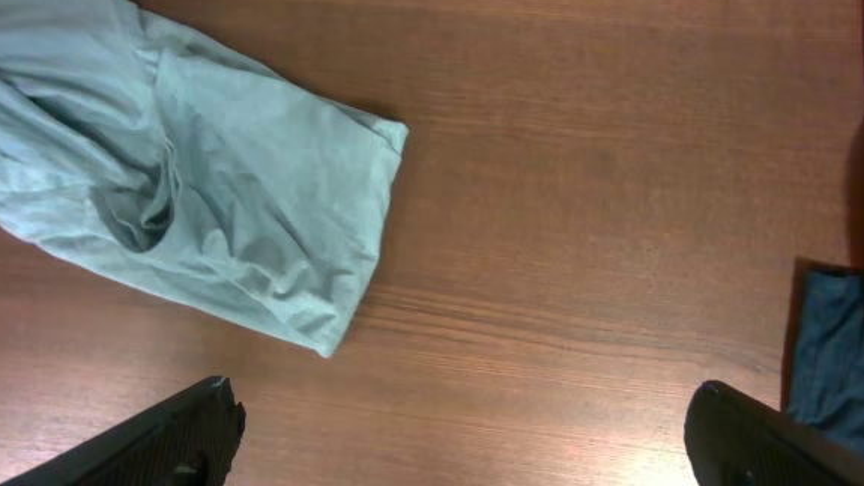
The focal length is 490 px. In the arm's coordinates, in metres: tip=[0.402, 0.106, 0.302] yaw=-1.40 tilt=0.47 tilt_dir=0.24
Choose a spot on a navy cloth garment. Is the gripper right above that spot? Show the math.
Navy cloth garment: pixel (837, 385)
Spot straight below the gripper: (477, 286)
Offset right in the image ~ 0.281 m
Offset up in the image ~ -0.075 m
Image right, in the arm's axes = (cos(yaw), sin(yaw)) = (cos(-1.40), sin(-1.40)) = (0.170, -0.985)
Image up, in the arm's axes = (-sin(yaw), cos(yaw)) = (0.985, 0.170)
Move = offset right * image right + offset up * image up = 0.281 * (0.170, -0.985) + (-0.075) * (0.985, 0.170) = (-0.026, -0.290) m
New position = tip + move = (0.402, 0.106) + (-0.026, -0.290) = (0.376, -0.184) m
Length of the move = sqrt((-0.026)**2 + (-0.290)**2) = 0.291 m
Lined up (within 0.02 m)? 0.291 >= 0.02, so no
